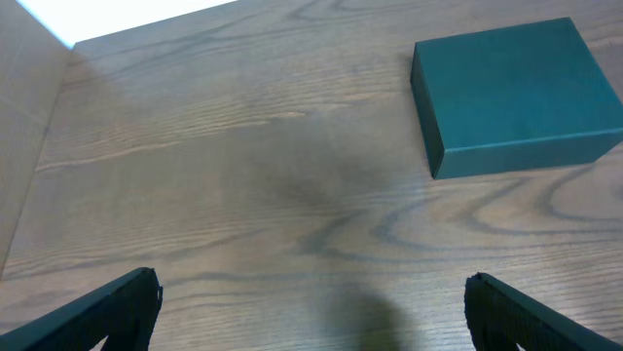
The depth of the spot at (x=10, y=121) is 554 mm.
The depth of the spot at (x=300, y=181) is 473 mm.
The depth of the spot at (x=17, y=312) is 463 mm.
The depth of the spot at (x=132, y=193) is 518 mm.
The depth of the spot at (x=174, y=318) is 419 mm.
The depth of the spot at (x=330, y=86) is 542 mm.
